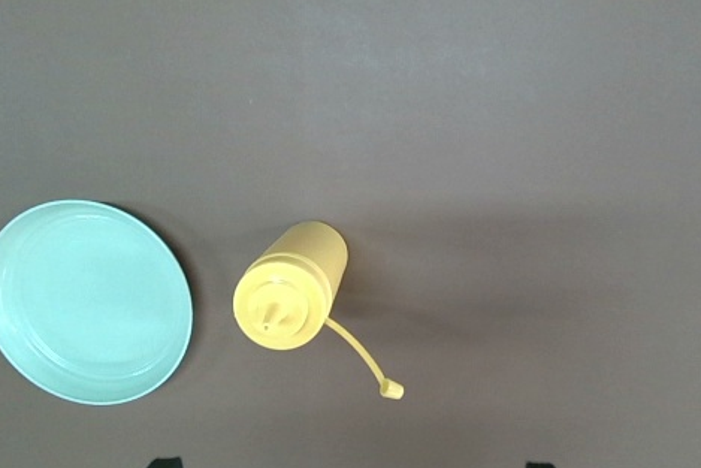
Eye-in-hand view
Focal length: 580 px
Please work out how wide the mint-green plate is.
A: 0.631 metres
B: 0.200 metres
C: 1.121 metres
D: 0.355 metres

B

